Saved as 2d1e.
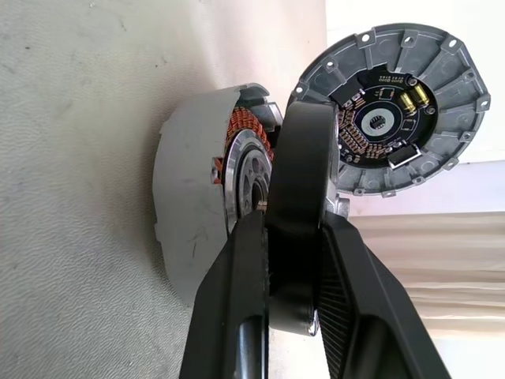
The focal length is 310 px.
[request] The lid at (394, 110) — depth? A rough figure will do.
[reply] Approx. 14 cm
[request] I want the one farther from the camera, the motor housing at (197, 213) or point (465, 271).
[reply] Point (465, 271)
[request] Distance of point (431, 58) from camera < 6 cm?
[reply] Nope
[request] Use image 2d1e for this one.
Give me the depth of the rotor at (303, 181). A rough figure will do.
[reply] Approx. 8 cm
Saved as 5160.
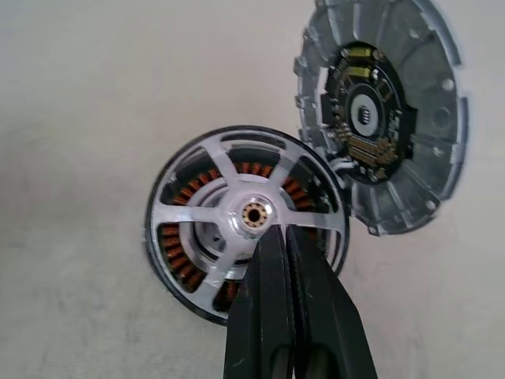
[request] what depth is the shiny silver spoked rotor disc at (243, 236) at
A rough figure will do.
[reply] Approx. 11 cm
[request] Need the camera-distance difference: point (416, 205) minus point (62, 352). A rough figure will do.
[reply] Approx. -4 cm
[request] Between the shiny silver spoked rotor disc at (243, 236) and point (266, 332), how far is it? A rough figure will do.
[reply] Approx. 5 cm
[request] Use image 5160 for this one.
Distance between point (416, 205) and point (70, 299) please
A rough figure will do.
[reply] Approx. 16 cm
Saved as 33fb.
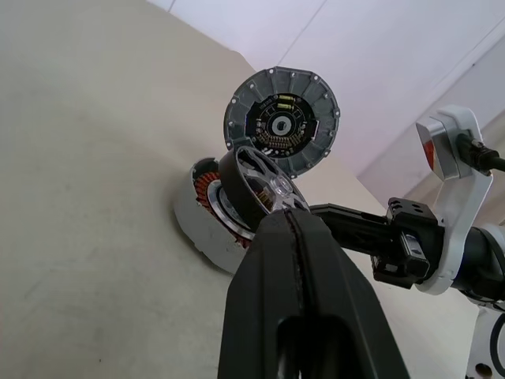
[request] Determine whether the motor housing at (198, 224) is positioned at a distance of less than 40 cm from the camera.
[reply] Yep
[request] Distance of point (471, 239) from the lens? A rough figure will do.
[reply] Approx. 21 cm
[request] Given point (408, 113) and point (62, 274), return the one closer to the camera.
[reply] Point (62, 274)
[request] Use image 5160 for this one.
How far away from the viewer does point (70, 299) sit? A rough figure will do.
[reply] Approx. 16 cm
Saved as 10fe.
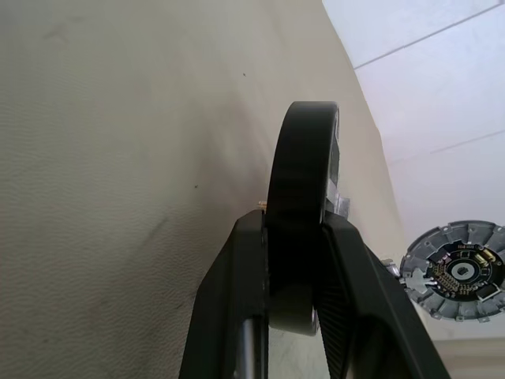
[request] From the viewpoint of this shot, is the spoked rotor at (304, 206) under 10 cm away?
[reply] Yep
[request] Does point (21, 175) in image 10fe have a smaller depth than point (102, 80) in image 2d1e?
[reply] Yep
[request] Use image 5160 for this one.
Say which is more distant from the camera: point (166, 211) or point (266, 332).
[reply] Point (166, 211)
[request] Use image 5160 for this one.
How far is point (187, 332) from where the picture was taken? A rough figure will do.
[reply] Approx. 15 cm
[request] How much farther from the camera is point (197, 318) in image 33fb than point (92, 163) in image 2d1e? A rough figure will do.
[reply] 8 cm
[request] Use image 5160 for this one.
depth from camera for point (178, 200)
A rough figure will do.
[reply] Approx. 13 cm
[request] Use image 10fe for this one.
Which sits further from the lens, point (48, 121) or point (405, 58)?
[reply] Point (405, 58)
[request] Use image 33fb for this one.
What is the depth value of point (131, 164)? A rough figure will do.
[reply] Approx. 22 cm
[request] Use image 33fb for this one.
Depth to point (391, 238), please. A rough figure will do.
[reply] Approx. 22 cm
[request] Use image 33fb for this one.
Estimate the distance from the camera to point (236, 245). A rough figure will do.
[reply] Approx. 19 cm
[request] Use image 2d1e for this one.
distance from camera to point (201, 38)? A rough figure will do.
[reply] Approx. 15 cm
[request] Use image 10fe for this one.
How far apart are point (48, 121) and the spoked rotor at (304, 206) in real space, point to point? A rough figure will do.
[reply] Approx. 6 cm
